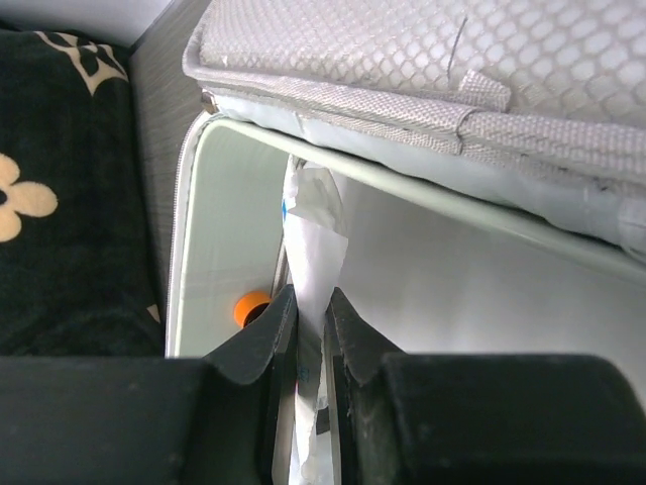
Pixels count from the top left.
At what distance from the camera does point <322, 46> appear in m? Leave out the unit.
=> 0.109
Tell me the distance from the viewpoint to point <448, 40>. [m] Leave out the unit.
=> 0.079
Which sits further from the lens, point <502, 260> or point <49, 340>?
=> point <49, 340>
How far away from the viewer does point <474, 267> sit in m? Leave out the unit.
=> 0.168
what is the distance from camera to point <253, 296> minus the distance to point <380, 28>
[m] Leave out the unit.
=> 0.182
